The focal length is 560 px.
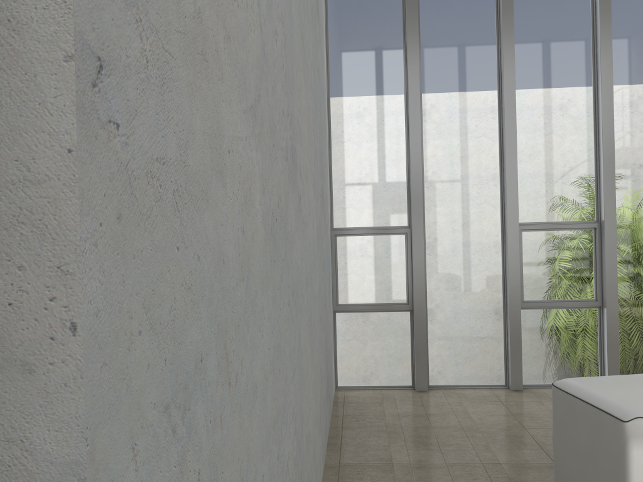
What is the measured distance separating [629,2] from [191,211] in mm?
5990

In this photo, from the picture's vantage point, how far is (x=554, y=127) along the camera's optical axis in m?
5.46

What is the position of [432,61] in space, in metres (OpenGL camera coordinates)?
(1.10, 1.79, -5.53)

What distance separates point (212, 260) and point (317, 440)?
2.51m

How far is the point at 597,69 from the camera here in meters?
5.39

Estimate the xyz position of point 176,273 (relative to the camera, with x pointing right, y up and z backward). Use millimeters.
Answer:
(-209, -48, -804)

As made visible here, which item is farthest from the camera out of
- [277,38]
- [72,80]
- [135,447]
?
[277,38]

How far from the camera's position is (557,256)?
5474 millimetres

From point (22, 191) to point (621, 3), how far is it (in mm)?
6260

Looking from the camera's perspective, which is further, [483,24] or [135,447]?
[483,24]

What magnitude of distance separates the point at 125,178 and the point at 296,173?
1872mm

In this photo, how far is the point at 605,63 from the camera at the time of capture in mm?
5318

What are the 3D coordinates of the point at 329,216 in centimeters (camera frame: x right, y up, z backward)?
(8, 25, -551)

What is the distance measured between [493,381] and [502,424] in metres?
1.10

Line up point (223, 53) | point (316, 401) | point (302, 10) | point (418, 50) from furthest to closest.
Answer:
point (418, 50) → point (316, 401) → point (302, 10) → point (223, 53)

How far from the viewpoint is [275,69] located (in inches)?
74.9

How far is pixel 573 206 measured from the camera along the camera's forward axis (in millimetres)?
5461

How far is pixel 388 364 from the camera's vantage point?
220 inches

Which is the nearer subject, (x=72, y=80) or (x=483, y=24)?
(x=72, y=80)

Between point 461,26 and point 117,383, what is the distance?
18.5 feet

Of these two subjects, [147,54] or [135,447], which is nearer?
[135,447]

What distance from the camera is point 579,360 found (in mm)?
5470

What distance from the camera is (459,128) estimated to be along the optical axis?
5523 mm
